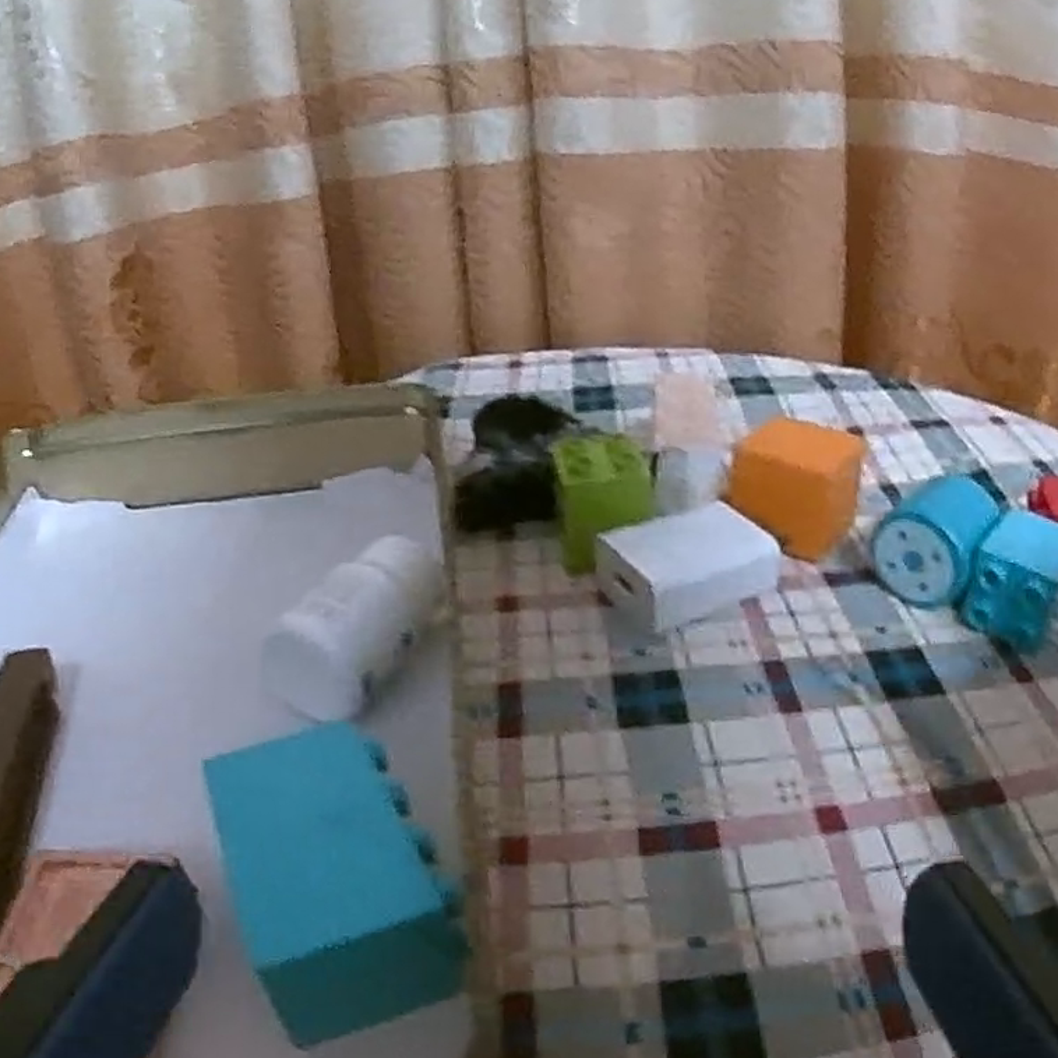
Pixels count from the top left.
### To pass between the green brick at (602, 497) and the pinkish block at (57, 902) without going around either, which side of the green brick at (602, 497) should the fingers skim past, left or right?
left

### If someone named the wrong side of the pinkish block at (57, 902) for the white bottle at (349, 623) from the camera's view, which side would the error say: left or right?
left

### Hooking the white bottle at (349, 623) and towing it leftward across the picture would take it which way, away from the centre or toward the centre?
away from the centre

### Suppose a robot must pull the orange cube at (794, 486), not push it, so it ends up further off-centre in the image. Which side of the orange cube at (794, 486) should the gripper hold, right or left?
right

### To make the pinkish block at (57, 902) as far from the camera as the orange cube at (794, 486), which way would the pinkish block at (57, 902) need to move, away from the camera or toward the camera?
away from the camera

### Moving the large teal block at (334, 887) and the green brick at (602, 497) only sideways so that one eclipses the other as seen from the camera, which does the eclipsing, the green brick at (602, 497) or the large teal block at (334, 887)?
the large teal block

